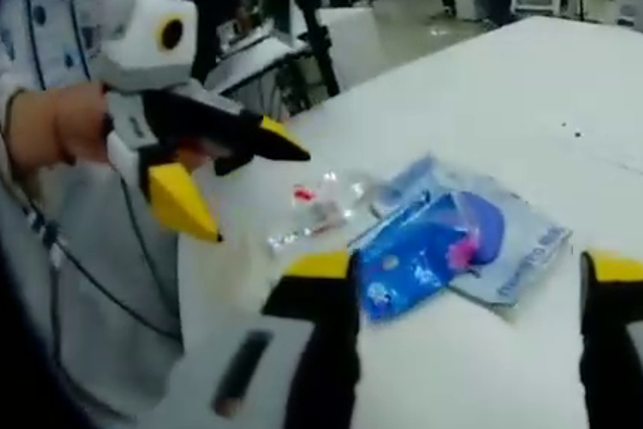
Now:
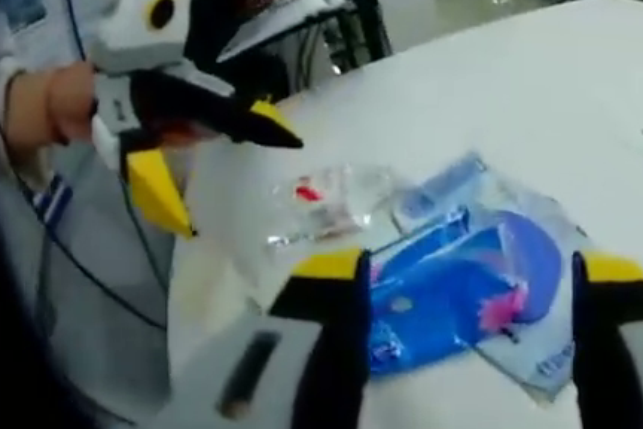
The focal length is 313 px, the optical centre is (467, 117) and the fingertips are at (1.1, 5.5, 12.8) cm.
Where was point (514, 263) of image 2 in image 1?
[468, 219]
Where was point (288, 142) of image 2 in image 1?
[293, 155]
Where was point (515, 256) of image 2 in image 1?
[468, 214]
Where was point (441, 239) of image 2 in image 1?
[411, 213]
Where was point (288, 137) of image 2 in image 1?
[294, 151]
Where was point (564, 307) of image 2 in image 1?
[513, 249]
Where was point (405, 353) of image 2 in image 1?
[396, 298]
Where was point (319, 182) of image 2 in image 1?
[311, 186]
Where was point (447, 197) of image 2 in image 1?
[411, 187]
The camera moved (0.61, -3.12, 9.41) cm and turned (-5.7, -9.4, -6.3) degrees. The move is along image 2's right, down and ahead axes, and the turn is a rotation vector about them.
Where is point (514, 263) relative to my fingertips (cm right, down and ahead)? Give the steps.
Same point in image 1: (468, 219)
Lens distortion: too large to triangulate
Estimated depth ≈ 19.4 cm
Right of the camera ≈ 3.2 cm
Down from the camera ≈ 9.8 cm
Offset = (right, down, depth) − fingertips = (3.2, 9.8, 19.4) − (1.1, 5.5, 12.8) = (2.1, 4.3, 6.6) cm
Between the fingers? no
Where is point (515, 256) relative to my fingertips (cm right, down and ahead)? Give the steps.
Same point in image 1: (468, 214)
Lens distortion: too large to triangulate
Estimated depth ≈ 19.6 cm
Right of the camera ≈ 3.3 cm
Down from the camera ≈ 9.4 cm
Offset = (right, down, depth) − fingertips = (3.3, 9.4, 19.6) − (1.1, 5.5, 12.8) = (2.2, 3.9, 6.8) cm
Between the fingers? no
